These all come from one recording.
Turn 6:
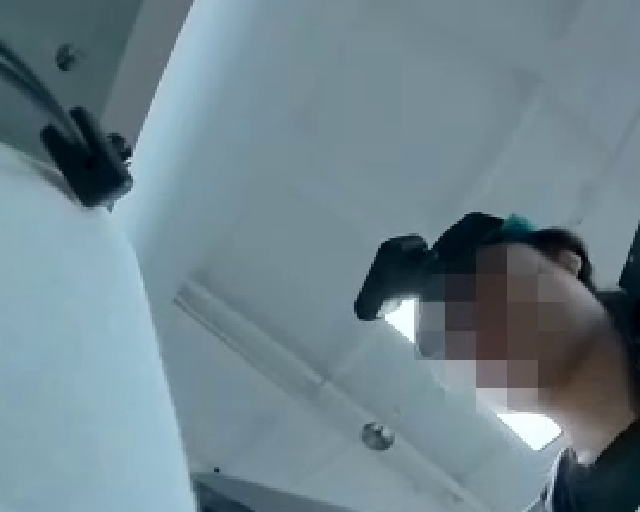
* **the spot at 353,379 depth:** 2.2 metres
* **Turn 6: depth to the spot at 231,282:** 2.2 metres
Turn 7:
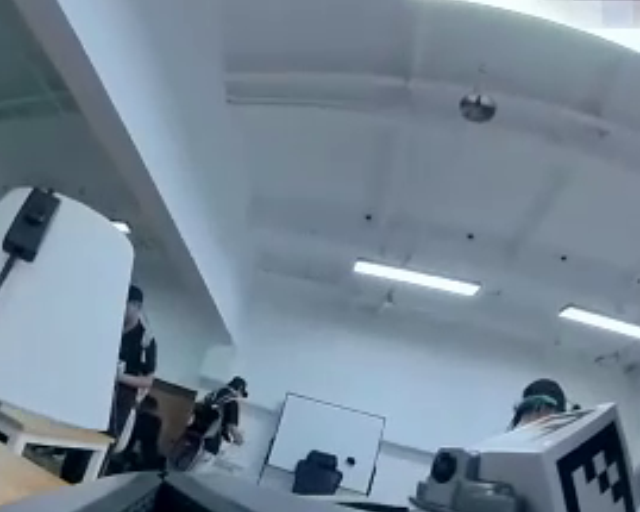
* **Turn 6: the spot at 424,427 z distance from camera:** 2.3 metres
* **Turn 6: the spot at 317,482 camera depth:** 2.2 metres
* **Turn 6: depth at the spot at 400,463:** 2.3 metres
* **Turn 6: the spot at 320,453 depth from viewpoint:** 2.2 metres
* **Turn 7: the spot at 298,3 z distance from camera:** 1.8 metres
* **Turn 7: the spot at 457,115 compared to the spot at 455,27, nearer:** the spot at 455,27
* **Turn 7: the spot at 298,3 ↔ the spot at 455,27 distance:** 0.8 metres
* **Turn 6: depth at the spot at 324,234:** 2.1 metres
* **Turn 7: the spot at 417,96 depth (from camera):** 2.2 metres
